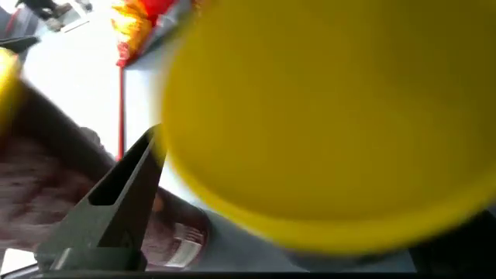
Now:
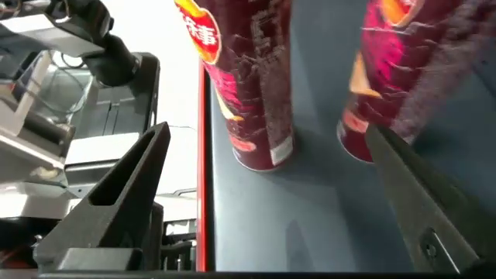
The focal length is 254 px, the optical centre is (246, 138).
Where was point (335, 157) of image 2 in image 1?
[248, 241]
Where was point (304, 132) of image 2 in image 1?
[216, 217]
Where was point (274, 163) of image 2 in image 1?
[184, 265]
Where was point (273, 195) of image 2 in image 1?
out of view
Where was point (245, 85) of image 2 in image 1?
hidden
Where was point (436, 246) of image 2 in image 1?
on the gripper
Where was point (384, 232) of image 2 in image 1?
out of view
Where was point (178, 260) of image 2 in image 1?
out of view
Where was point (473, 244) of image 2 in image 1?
on the gripper
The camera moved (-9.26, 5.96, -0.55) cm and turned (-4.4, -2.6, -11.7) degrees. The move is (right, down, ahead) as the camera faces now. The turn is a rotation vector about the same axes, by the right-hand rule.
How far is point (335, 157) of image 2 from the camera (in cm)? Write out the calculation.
Same point in image 1: (248, 241)
Lens distortion: small
With the camera's turn undone = (248, 241) rotated by (4.4, 2.6, 11.7) degrees = (241, 219)
Shift in x = 241 - 335 = -94 px
Pixels from centre = 241 - 246 = -5 px
Depth = (focal length * move right - pixels from centre * move ahead) / shift = (254 * (-9.26) - (-5) * (-0.55)) / (-94) = (-2352.04 - 2.75) / (-94) = -2354.79 / (-94) = 25.1 cm
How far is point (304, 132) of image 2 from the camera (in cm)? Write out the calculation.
Same point in image 1: (216, 217)
Lens distortion: small
With the camera's turn undone = (216, 217) rotated by (4.4, 2.6, 11.7) degrees = (215, 190)
Shift in x = 215 - 304 = -89 px
Pixels from centre = 215 - 246 = -31 px
Depth = (focal length * move right - pixels from centre * move ahead) / shift = (254 * (-9.26) - (-31) * (-0.55)) / (-89) = (-2352.04 - 17.05) / (-89) = -2369.09 / (-89) = 26.6 cm
